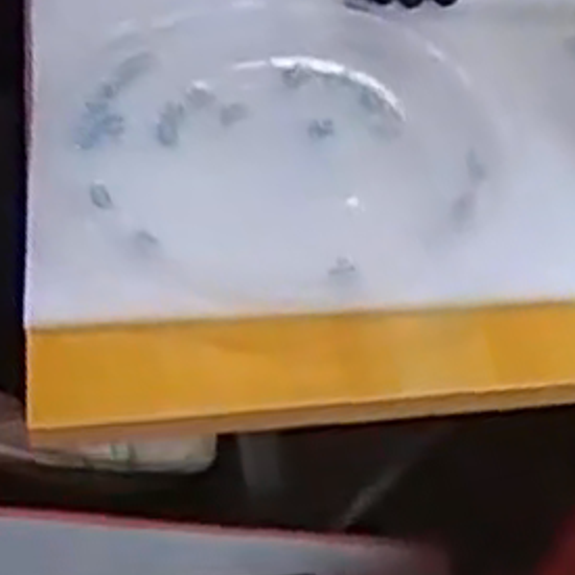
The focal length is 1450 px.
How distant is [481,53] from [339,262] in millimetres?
189

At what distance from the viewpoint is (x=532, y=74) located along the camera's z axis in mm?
785

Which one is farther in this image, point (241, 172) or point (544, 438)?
point (544, 438)

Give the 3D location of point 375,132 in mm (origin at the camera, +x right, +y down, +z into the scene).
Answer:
(45, -79, 742)

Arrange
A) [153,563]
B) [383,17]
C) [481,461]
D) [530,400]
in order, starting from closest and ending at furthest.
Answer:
[530,400], [383,17], [153,563], [481,461]

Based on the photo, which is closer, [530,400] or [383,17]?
[530,400]

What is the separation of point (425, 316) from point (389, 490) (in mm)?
391

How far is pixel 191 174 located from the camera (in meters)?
0.720

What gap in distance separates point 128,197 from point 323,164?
9.8 cm

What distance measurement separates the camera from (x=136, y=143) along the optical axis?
0.733 m

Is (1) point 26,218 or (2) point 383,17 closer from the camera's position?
(1) point 26,218

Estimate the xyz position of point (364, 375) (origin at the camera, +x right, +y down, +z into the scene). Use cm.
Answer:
(3.5, 3.9, 64.7)

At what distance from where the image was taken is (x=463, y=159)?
722 mm

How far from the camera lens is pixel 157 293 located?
0.680 meters

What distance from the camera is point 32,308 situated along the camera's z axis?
0.669m

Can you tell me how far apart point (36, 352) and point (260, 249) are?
112 mm

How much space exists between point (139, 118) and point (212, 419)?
17.8 cm

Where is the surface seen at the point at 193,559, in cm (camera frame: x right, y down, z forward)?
(-5.9, 17.2, 92.4)

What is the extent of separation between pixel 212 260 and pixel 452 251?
11.2 cm

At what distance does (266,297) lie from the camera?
26.60 inches

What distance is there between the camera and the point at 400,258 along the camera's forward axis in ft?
2.213

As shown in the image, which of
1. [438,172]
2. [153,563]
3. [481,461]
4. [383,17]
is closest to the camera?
[438,172]

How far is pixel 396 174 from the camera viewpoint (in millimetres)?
718
